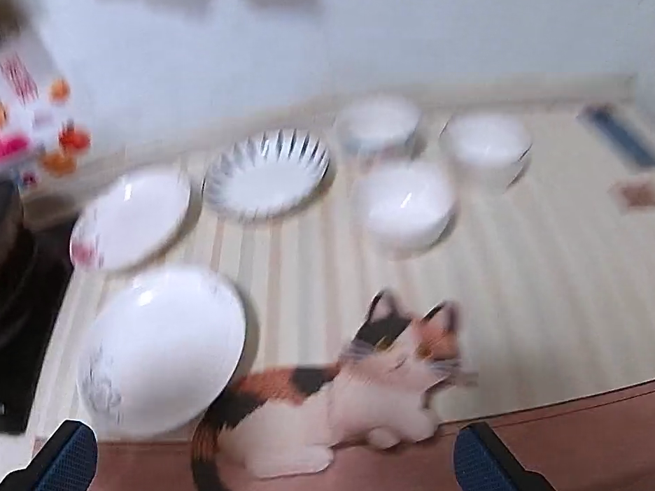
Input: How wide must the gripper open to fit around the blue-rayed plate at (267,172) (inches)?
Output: roughly 7.4 inches
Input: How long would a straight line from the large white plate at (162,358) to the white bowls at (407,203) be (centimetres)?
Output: roughly 34.0 centimetres
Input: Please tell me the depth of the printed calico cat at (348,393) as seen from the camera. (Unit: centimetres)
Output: roughly 38.9 centimetres
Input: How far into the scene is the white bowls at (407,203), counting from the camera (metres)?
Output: roughly 0.495 metres
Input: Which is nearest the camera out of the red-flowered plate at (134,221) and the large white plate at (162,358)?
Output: the large white plate
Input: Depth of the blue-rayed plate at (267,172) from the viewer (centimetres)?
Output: roughly 61.7 centimetres
